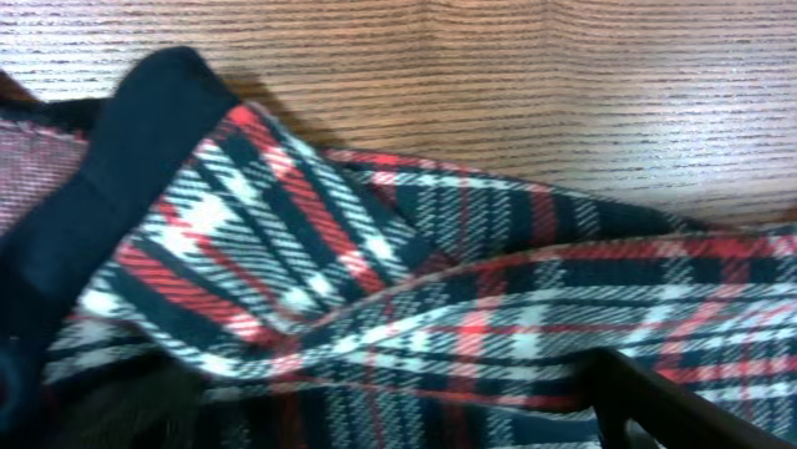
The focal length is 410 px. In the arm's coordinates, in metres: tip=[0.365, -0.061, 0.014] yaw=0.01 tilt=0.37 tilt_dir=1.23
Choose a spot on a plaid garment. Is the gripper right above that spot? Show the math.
Plaid garment: at (382, 291)
Going straight down, the gripper lands at: (392, 358)
Offset right in the image ~ -0.002 m
Offset up in the image ~ 0.018 m
Image right, in the arm's axes = (cos(yaw), sin(yaw)) = (cos(0.01), sin(0.01)) = (1.000, 0.010)
Image up, in the arm's axes = (-sin(yaw), cos(yaw)) = (-0.010, 1.000)
Move = offset right * image right + offset up * image up = -0.002 * (1.000, 0.010) + 0.018 * (-0.010, 1.000) = (-0.002, 0.018) m
Target = tip + move = (0.365, -0.061) + (-0.002, 0.018) = (0.363, -0.043) m
Distance to move = sqrt((-0.002)**2 + 0.018**2) = 0.018 m
Lined up (within 0.02 m)? 0.018 < 0.02, so yes
